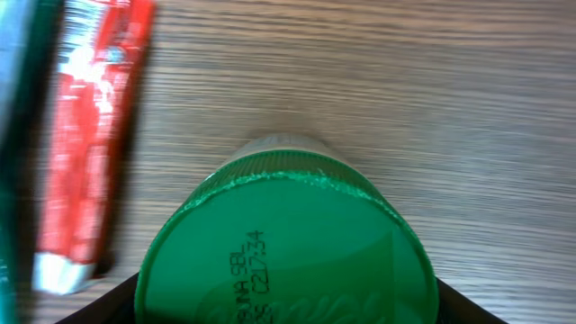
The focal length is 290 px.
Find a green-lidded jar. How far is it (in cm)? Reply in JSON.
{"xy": [286, 247], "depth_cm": 5.9}
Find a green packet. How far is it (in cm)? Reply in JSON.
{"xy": [29, 16], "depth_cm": 11.9}
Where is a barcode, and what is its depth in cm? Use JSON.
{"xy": [76, 34], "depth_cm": 12.0}
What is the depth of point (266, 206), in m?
0.058
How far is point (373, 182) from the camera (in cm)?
14.5
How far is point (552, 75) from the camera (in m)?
0.137
